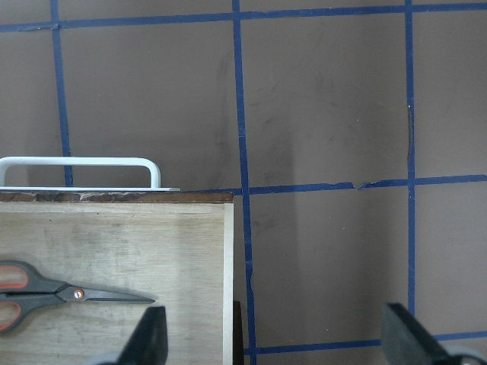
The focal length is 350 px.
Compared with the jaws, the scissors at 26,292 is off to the left.
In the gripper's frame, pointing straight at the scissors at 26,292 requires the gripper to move down.
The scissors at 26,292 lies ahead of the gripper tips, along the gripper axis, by 20.1 cm.
